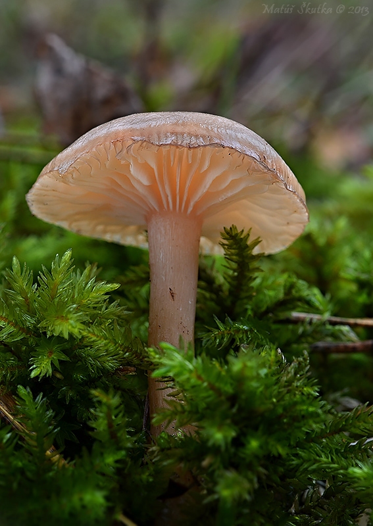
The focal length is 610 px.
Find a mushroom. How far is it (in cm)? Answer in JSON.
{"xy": [172, 201], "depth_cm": 9.9}
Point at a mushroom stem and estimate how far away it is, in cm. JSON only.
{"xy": [171, 290], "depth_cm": 9.9}
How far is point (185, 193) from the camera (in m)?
0.097
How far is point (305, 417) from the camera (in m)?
0.078
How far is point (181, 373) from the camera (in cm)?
7.5
